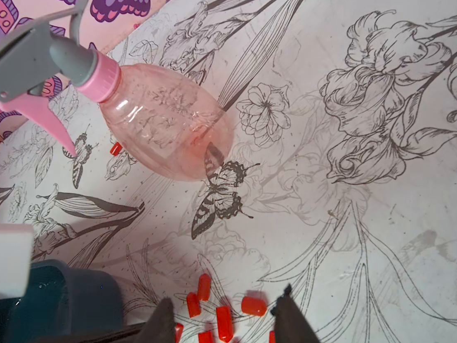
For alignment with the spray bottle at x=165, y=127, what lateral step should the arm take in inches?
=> left 1.9
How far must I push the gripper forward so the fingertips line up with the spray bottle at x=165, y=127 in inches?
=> 5.5
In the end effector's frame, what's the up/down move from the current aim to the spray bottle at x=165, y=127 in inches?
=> up 0.4
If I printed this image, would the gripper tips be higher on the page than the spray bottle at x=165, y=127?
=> no
